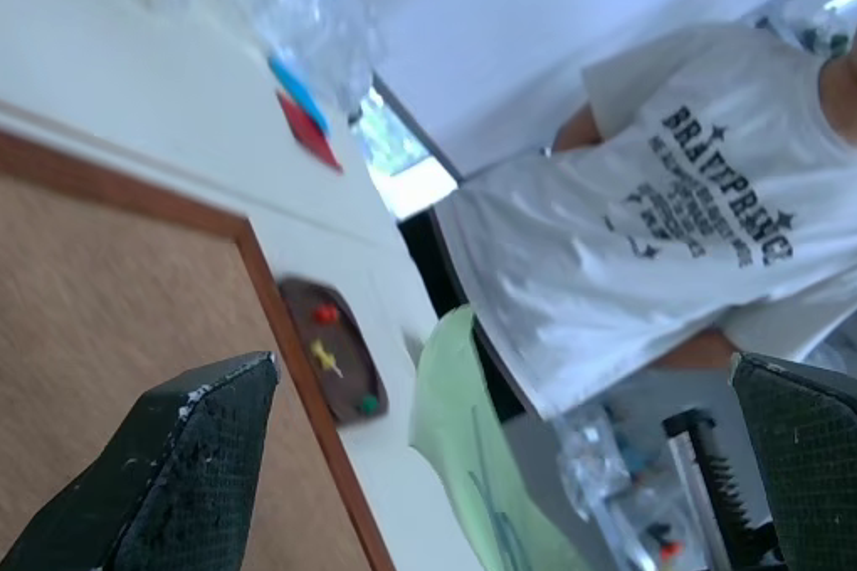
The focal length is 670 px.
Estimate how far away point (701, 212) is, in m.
0.854
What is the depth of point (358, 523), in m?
0.300
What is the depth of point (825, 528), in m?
0.078
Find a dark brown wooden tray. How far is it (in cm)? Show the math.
Pixel: (348, 390)
Edges: (305, 280), (367, 420)
Size in pixels = sqrt((367 - 305)^2 + (420 - 280)^2) = 153 px
Real size ≈ 8.6 cm
Depth = focal length * real size / size in pixels = 670 * 8.6 / 153 = 37.7 cm
